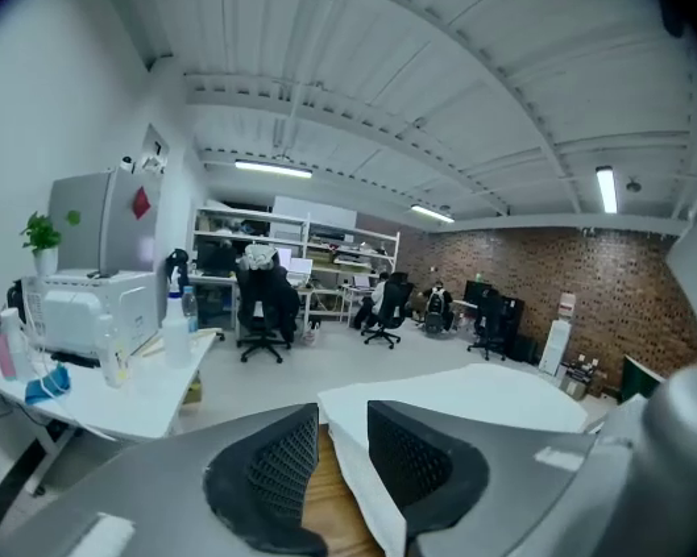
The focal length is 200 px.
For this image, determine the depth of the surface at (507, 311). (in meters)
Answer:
3.05 m
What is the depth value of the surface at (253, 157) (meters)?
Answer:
3.08 m
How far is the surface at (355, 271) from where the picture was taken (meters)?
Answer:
3.87 m
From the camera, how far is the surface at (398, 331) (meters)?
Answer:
3.75 m
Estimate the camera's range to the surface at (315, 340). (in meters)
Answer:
2.53 m
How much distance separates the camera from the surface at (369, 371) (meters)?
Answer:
2.06 m
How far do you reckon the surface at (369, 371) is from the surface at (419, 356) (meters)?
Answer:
1.00 m
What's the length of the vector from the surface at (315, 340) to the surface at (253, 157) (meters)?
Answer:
3.30 m
